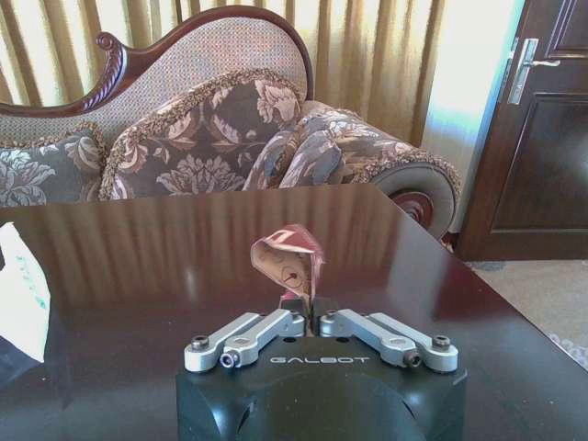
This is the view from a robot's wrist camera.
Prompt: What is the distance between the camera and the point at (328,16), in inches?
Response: 79.0 in.

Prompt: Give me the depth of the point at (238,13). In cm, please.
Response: 141.3 cm.

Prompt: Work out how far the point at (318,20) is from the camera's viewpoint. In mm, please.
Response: 1995 mm.

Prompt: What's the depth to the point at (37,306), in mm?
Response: 221 mm.

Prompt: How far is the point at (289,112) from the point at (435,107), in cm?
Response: 98.2 cm.

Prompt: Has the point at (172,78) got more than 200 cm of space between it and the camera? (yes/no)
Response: No.

